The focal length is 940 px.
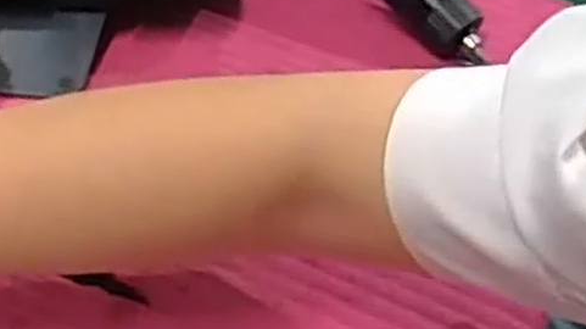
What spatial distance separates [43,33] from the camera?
1.677ft

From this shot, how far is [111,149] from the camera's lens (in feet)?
1.14

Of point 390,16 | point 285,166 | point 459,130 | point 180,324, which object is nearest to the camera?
point 459,130

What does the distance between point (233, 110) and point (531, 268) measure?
0.399 ft

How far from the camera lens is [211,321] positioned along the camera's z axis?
40.6 centimetres

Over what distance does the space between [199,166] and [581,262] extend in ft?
0.45

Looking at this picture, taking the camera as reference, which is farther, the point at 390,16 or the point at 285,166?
the point at 390,16

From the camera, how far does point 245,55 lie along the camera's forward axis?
526 mm

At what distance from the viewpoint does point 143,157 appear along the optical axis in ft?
1.14

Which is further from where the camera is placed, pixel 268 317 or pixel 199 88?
pixel 268 317

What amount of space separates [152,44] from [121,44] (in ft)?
0.06

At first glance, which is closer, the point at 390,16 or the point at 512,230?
the point at 512,230

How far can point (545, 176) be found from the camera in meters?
0.28

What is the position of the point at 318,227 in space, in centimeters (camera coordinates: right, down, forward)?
(0.9, 2.3, 34.8)

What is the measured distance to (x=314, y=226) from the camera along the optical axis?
0.35 meters

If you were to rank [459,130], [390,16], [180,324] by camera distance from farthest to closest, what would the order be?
[390,16] → [180,324] → [459,130]

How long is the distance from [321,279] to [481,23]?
200 mm

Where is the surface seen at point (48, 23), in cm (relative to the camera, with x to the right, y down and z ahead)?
(-13.7, -7.9, 51.4)

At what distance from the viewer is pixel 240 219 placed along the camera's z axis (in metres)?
0.35

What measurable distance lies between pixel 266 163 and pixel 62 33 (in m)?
0.22

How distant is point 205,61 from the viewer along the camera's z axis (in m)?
0.53

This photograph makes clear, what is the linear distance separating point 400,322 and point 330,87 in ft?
0.38

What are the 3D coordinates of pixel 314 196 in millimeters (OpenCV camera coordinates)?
(8, 12, 342)
